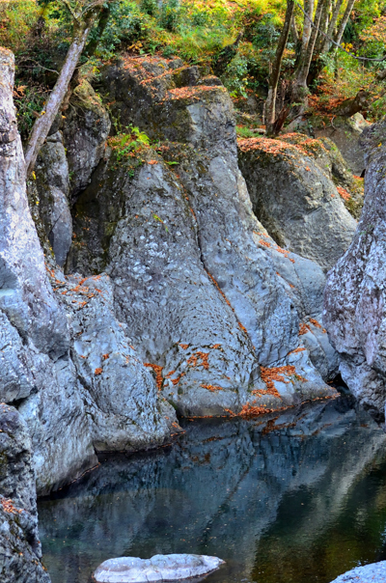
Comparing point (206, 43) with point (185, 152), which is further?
point (206, 43)

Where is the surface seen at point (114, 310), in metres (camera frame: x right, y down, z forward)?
(-2.21, 0.51, 21.02)

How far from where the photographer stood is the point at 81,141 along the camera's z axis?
75.1ft

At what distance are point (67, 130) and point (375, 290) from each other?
42.9 ft

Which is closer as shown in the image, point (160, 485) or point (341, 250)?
point (160, 485)

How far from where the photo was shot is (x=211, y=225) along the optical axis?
22.7m

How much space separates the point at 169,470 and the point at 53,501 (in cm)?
290

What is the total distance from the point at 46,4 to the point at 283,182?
980 cm

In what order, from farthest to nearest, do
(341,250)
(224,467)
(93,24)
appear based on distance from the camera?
1. (341,250)
2. (93,24)
3. (224,467)

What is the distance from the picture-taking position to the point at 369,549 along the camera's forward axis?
516 inches

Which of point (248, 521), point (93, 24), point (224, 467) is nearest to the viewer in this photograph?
point (248, 521)

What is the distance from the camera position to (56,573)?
12901 millimetres

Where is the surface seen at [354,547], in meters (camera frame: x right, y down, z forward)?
(2.84, 4.47, 13.23)

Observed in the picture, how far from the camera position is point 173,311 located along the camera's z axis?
21.5 m

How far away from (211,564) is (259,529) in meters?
1.89

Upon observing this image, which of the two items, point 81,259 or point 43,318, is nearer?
point 43,318

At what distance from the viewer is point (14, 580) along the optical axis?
292 inches

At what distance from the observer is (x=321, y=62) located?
2884 cm

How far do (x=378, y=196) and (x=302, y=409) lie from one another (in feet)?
31.2

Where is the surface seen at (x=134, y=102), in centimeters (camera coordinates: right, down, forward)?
(-194, -626, 2421)

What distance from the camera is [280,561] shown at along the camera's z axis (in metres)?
13.1

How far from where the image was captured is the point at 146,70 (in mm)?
24502

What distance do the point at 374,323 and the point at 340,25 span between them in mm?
20662
